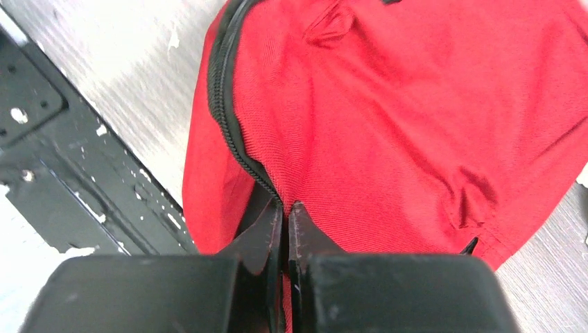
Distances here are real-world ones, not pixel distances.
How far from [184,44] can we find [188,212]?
16.7 centimetres

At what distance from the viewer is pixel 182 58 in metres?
0.30

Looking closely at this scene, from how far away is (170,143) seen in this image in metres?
0.29

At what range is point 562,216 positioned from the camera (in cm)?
36.9

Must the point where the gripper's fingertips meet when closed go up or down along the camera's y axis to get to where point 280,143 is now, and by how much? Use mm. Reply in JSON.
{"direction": "up", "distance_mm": 31}

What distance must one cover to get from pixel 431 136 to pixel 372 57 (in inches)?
3.13

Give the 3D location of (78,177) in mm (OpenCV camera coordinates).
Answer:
(-194, 7, 272)

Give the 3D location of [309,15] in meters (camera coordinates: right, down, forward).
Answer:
(0.014, -0.115, 0.221)

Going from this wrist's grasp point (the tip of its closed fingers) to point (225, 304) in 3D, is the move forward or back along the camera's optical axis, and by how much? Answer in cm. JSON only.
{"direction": "back", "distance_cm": 11.4}

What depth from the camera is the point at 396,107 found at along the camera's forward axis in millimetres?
240

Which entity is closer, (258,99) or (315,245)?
(315,245)

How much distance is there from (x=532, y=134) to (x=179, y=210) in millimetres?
332

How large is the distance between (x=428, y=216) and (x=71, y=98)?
333mm

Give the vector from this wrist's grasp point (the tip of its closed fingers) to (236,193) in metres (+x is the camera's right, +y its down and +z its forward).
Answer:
(-0.042, 0.002, 0.105)

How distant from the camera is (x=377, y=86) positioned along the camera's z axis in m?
0.24

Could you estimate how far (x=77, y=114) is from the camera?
27.6cm

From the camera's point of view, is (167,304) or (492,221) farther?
(492,221)

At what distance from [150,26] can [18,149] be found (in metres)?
0.16

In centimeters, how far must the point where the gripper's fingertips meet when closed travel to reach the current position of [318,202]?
6.4

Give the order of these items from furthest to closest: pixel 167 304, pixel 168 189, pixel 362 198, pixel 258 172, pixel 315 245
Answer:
pixel 168 189, pixel 362 198, pixel 258 172, pixel 315 245, pixel 167 304

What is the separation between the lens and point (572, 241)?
370mm

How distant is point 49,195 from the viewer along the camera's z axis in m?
0.27

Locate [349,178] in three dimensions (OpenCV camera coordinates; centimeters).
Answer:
(4.4, 0.6, 22.5)

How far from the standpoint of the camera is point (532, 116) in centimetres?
26.2

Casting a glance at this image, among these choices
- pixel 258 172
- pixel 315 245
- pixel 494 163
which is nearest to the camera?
pixel 315 245

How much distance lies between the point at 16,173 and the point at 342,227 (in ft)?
0.93

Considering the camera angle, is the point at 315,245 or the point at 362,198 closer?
the point at 315,245
